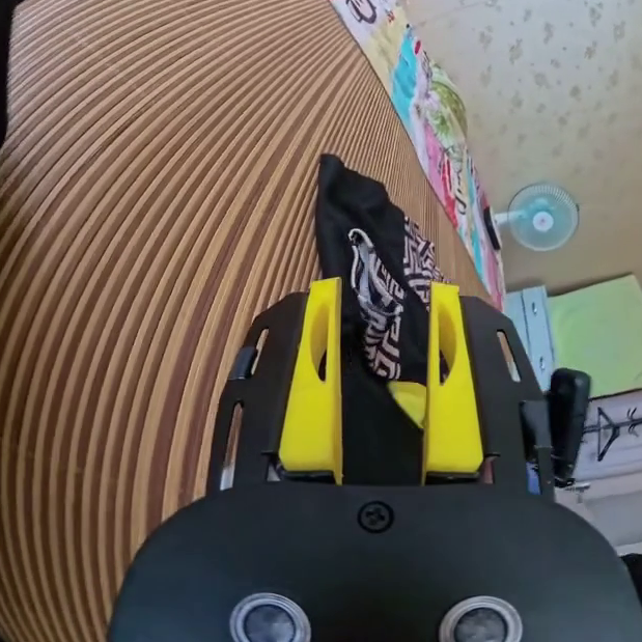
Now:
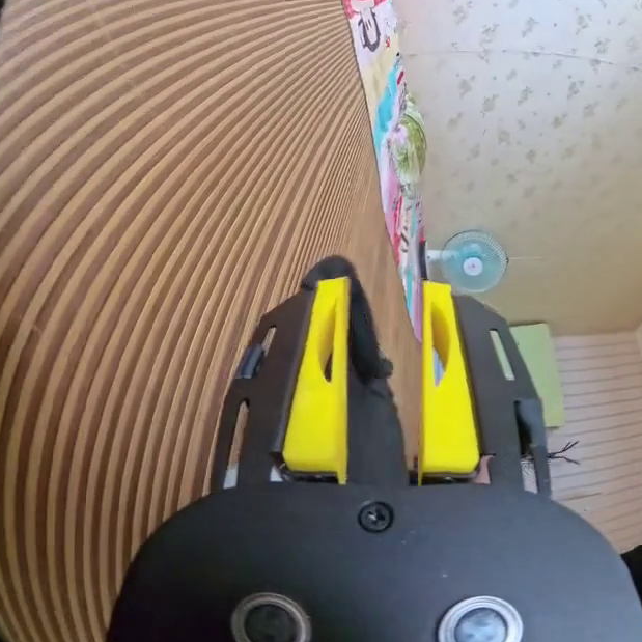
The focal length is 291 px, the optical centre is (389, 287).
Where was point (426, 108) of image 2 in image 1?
[454, 70]
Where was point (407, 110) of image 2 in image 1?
[434, 76]
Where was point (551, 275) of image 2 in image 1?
[628, 219]
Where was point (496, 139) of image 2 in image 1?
[534, 84]
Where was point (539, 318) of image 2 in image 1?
[625, 270]
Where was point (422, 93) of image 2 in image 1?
[446, 57]
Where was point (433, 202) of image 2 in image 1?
[488, 164]
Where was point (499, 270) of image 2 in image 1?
[571, 221]
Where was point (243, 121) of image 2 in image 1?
[221, 88]
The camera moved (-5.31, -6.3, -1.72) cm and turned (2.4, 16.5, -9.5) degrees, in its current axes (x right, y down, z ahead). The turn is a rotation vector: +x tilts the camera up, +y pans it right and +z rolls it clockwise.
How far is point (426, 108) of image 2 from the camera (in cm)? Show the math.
Same point in image 1: (454, 70)
Lens distortion: too large to triangulate
Estimated depth ≈ 119.7 cm
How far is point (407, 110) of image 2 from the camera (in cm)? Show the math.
Same point in image 1: (434, 76)
Lens distortion: too large to triangulate
Estimated depth ≈ 108.0 cm
